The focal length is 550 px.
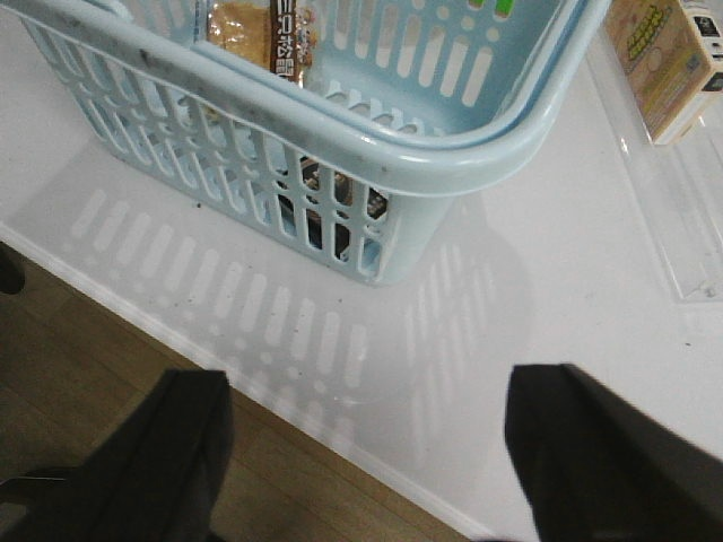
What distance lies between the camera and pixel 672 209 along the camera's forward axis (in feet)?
1.438

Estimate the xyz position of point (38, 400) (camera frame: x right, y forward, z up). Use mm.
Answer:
(-628, 1106, -281)

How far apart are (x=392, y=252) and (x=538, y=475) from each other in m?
0.235

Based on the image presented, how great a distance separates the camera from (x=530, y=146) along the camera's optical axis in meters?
0.224

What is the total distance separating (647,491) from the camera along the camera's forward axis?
0.074 metres

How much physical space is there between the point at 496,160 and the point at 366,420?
194 millimetres

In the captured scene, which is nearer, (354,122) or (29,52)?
(354,122)

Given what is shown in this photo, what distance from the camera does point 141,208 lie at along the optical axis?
0.399 metres

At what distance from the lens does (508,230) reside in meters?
0.416

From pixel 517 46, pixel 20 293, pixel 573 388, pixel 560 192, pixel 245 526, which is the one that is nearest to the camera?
pixel 573 388

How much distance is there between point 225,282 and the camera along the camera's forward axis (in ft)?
1.237

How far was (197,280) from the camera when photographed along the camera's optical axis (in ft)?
1.235

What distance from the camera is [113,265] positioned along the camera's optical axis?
0.377 metres

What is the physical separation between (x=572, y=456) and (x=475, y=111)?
1.239ft

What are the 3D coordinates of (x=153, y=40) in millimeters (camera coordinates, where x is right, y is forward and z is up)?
(-81, 221, 86)

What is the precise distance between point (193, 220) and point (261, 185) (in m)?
0.095

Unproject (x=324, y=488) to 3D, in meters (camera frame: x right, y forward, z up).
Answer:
(-0.062, 1.041, -0.429)

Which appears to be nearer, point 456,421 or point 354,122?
point 354,122

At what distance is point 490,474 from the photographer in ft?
1.095

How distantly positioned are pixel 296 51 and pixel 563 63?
0.675ft

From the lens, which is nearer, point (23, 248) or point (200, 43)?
point (200, 43)

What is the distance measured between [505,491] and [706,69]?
320 millimetres

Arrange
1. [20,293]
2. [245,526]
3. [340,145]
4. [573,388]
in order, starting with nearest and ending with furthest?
1. [573,388]
2. [340,145]
3. [245,526]
4. [20,293]
